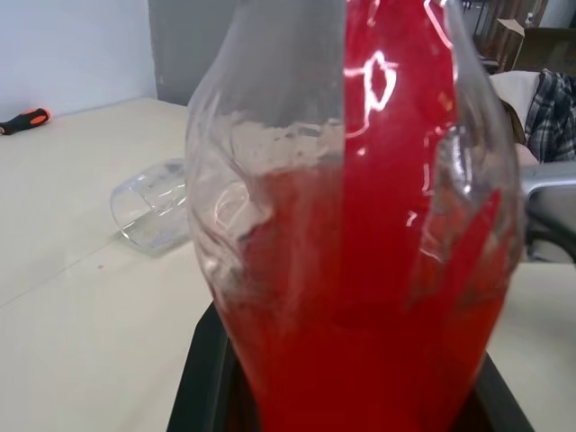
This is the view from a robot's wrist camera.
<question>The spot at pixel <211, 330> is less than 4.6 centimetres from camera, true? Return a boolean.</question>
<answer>False</answer>
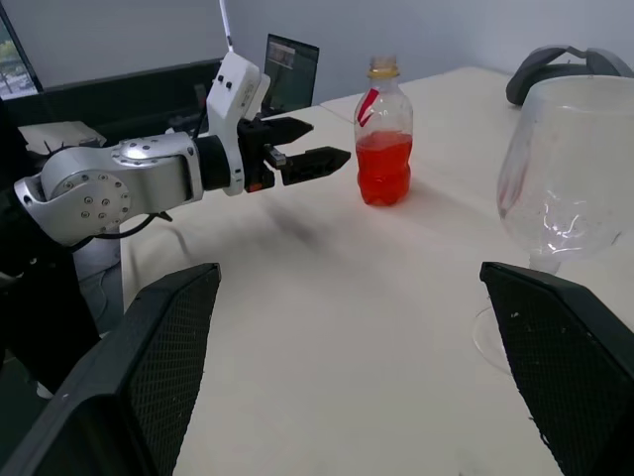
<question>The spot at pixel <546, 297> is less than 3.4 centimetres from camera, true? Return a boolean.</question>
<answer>False</answer>
